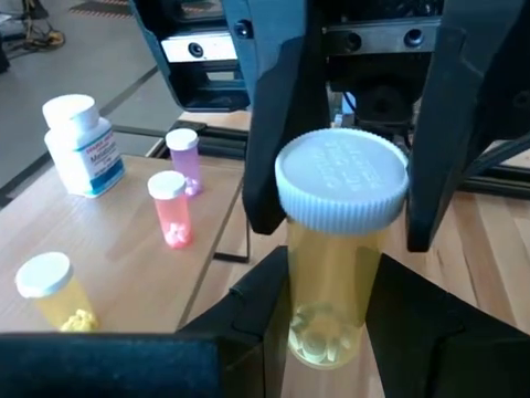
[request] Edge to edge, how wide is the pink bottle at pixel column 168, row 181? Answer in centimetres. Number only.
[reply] 2.3
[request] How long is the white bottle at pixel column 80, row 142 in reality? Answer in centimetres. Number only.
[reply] 9.0
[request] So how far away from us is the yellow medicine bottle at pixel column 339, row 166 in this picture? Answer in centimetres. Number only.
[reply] 7.3
